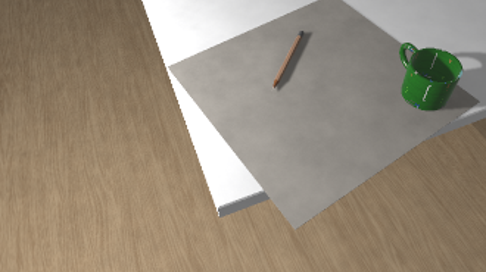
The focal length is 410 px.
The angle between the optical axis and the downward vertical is 37 deg.
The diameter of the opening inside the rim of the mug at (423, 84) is 6.9 cm.
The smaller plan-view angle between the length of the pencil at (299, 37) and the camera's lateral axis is 67 deg.
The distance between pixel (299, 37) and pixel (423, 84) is 23.1 cm.
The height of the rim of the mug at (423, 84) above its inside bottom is 5.6 cm.
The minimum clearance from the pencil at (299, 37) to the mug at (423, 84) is 16.7 cm.
